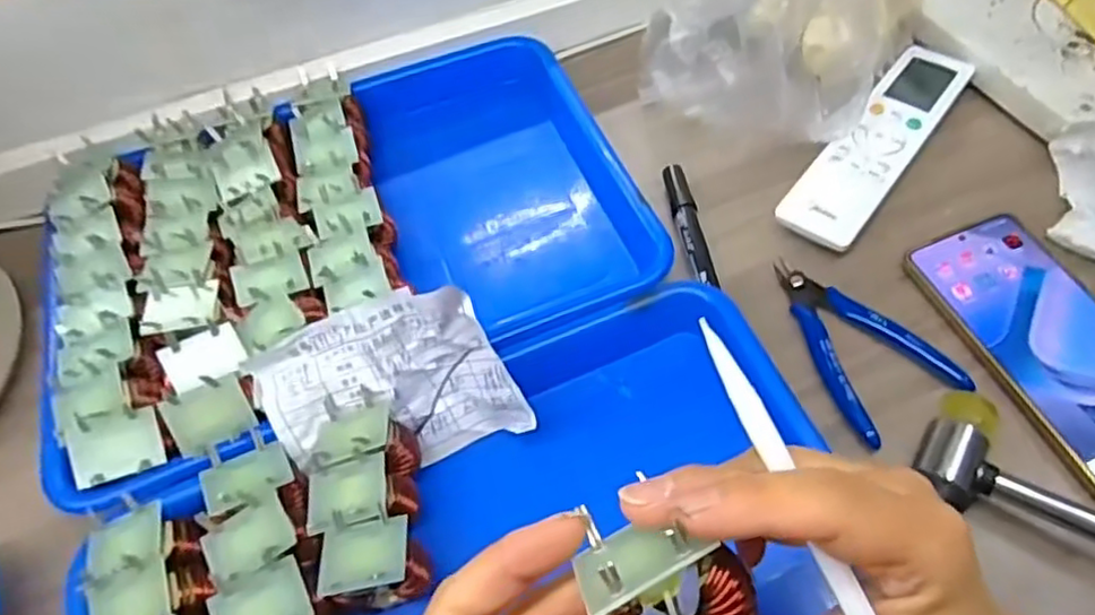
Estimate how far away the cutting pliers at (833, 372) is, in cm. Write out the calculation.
Edge pixels: (776, 276), (881, 441)
Real size across the view ≈ 10.7 cm
Apparent size = √((881 − 776)² + (441 − 276)²) = 196 px
Focal length ≈ 730 px
Distance = focal length × real size / apparent size = 730 × 10.7 / 196 = 39.9 cm
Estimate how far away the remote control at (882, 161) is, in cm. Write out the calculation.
Edge pixels: (940, 53), (806, 237)
Real size across the view ≈ 14.8 cm
Apparent size = √((940 − 806)² + (237 − 53)²) = 228 px
Distance = focal length × real size / apparent size = 730 × 14.8 / 228 = 47.4 cm
